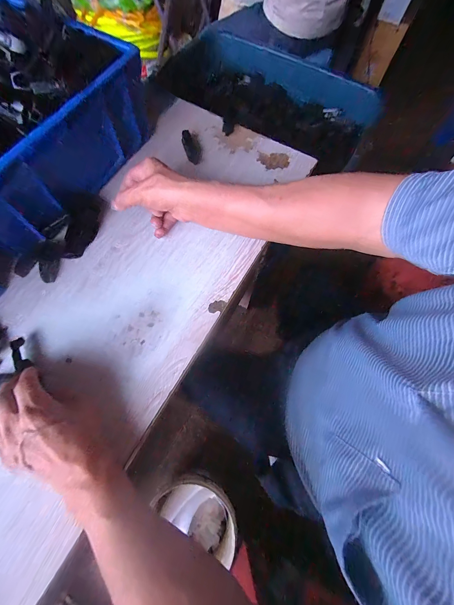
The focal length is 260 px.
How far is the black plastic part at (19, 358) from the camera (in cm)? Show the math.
Edges: (13, 339), (23, 370)
Real size ≈ 4.1 cm
Size in the image = sqrt((23 - 13)^2 + (370 - 339)^2) = 33 px
Depth = focal length * real size / size in the image = 260 * 4.1 / 33 = 32.3 cm
